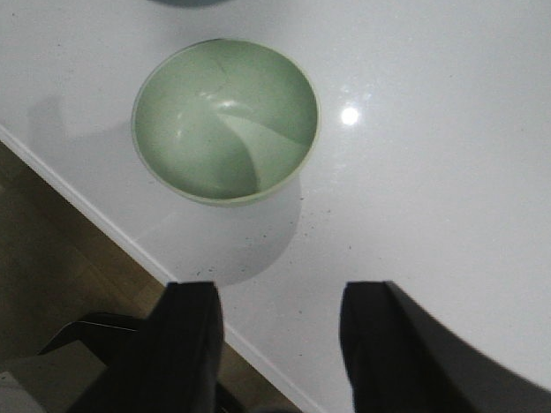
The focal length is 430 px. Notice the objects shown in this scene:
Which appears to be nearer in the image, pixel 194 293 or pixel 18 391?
pixel 194 293

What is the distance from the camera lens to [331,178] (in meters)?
0.357

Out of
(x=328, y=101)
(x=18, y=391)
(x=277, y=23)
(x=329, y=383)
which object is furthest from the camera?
(x=18, y=391)

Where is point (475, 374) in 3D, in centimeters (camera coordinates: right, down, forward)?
(3.4, 2.9, 7.6)

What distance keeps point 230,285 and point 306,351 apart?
73 mm

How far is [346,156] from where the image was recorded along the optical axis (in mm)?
364

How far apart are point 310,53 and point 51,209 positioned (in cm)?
91.2

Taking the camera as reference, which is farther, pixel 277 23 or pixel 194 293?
pixel 277 23

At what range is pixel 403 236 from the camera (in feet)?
1.120

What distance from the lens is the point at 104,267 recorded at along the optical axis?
1032 millimetres

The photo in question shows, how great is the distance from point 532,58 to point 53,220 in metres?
1.044

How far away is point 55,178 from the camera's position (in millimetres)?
358

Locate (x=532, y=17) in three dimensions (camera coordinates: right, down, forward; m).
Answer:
(0.244, -0.180, 0.415)

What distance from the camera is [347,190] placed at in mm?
353

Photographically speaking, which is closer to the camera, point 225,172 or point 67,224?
point 225,172

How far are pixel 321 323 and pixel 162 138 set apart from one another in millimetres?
183

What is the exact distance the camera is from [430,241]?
0.340 meters

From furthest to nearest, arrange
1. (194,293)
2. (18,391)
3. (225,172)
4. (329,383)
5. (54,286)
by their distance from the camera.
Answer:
(54,286)
(18,391)
(225,172)
(329,383)
(194,293)

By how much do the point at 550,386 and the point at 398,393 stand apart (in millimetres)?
297

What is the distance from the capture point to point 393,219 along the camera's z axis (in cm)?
34.6

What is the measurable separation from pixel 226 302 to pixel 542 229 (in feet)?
0.820

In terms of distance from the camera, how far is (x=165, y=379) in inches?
3.17

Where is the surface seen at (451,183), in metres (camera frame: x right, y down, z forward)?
(0.143, -0.019, 0.356)
